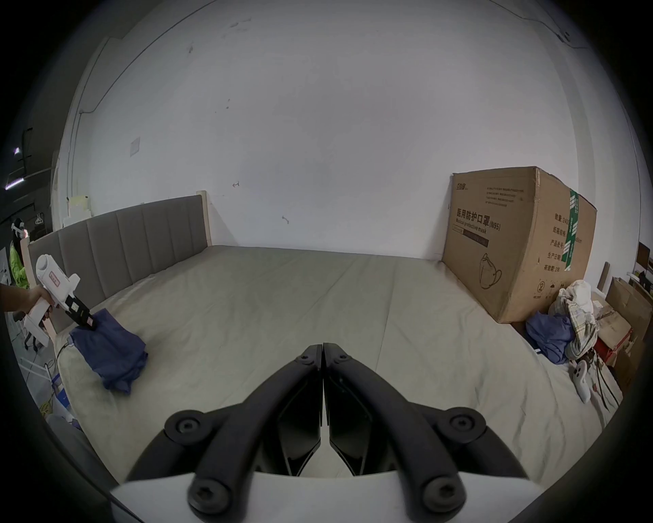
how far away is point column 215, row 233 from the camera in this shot 1.198 meters
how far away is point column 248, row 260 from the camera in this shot 0.914 meters
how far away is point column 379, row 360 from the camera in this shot 0.372 meters
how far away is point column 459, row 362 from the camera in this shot 0.336 meters
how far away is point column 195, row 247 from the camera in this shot 1.046 meters
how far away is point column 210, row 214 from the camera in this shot 1.156 meters
